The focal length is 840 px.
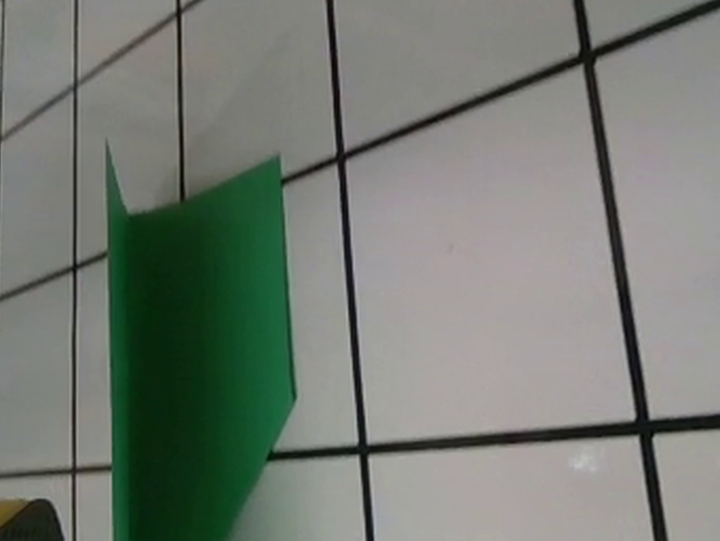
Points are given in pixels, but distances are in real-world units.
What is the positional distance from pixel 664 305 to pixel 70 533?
1.048 feet

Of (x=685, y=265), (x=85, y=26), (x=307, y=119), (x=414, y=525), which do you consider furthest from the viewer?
(x=85, y=26)

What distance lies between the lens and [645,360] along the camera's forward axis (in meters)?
0.207

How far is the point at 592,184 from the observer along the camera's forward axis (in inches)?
8.71

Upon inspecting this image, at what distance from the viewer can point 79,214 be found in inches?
17.12

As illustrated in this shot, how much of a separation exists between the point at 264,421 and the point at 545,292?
0.128 metres

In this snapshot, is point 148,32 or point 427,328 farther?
point 148,32

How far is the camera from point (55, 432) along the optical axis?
16.99 inches

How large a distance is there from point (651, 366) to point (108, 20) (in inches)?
13.38

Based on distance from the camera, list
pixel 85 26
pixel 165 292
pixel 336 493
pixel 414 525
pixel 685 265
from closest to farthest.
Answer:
pixel 685 265, pixel 414 525, pixel 336 493, pixel 165 292, pixel 85 26

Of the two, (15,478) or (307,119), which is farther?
(15,478)

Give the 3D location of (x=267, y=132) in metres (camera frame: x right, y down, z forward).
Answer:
(-0.036, -0.054, 0.326)

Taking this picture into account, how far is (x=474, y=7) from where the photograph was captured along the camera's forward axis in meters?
0.255

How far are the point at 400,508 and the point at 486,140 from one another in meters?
0.116

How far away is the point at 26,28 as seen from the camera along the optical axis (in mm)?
508

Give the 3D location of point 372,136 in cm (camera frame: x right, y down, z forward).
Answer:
(0.5, -4.6, 28.4)

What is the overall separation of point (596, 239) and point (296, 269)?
4.83 inches

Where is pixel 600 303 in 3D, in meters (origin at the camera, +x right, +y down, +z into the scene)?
(0.063, 0.009, 0.217)

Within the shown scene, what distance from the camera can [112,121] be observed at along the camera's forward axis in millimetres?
418

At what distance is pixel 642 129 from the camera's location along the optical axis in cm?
21.2

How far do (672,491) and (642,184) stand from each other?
76mm

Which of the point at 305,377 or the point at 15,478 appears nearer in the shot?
the point at 305,377

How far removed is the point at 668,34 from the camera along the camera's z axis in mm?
208
